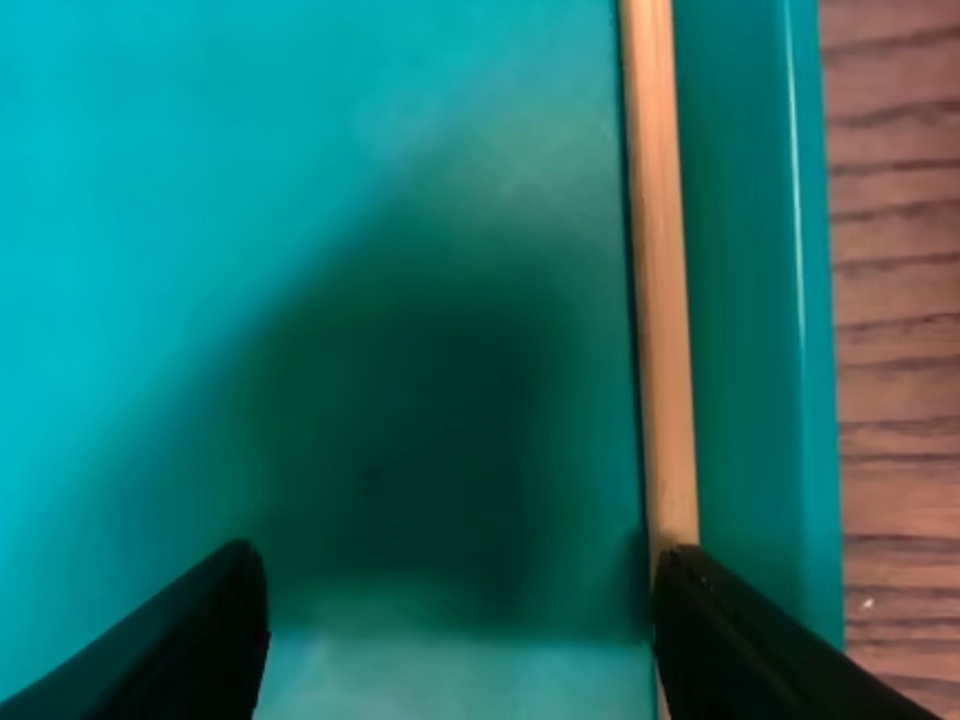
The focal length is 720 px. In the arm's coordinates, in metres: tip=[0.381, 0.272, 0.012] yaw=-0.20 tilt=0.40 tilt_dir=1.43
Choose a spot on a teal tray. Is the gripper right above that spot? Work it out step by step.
Teal tray: pixel (91, 188)
Where the gripper would land: (461, 551)
Error right in the picture ≈ -0.056 m
Error up in the picture ≈ 0.054 m
Picture right, in the arm's axes = (cos(yaw), sin(yaw)) = (cos(-0.20), sin(-0.20)) = (0.980, -0.199)
Picture up, in the arm's axes = (-sin(yaw), cos(yaw)) = (0.199, 0.980)
Move = error right * picture right + error up * picture up = -0.056 * (0.980, -0.199) + 0.054 * (0.199, 0.980) = (-0.044, 0.064) m
New position = tip + move = (0.381, 0.272) + (-0.044, 0.064) = (0.337, 0.336) m
Distance to move = sqrt((-0.044)^2 + 0.064^2) = 0.078 m
Lined up (within 0.02 m)? 0.078 >= 0.02, so no
